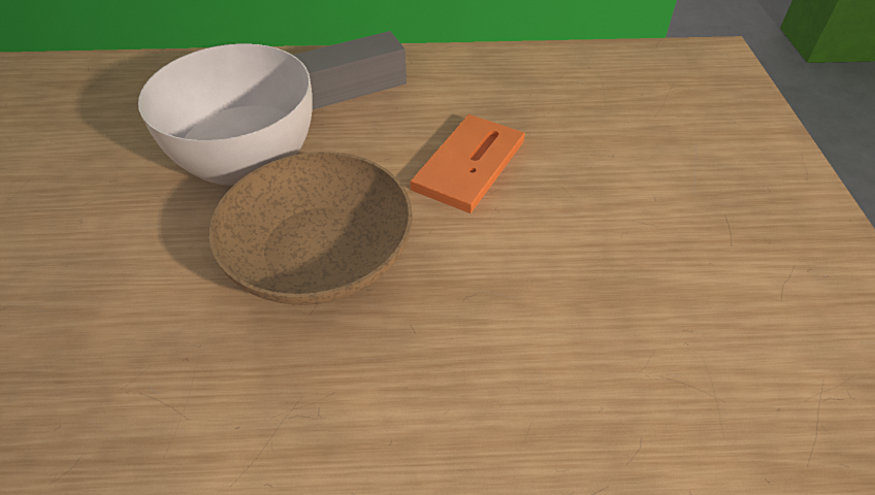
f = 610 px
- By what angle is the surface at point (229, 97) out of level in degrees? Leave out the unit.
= 64
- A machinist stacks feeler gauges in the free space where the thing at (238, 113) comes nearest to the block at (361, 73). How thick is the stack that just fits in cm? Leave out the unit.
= 0.6
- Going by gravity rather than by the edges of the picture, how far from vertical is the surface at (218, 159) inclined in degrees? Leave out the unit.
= 8
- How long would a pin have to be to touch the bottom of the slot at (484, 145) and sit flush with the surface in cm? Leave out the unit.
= 0.6
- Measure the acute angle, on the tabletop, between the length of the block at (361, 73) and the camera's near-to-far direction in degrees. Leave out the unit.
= 65
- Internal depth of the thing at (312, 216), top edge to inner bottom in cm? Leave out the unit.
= 3.1
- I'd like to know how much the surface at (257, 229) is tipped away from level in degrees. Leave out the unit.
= 29
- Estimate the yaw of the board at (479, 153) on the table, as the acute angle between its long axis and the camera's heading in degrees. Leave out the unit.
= 30
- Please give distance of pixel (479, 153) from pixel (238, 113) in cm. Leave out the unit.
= 22.8
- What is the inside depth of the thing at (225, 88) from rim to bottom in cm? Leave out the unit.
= 5.5
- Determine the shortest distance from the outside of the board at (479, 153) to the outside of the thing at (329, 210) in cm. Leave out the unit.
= 2.9
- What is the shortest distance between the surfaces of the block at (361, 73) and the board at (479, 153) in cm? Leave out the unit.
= 8.7
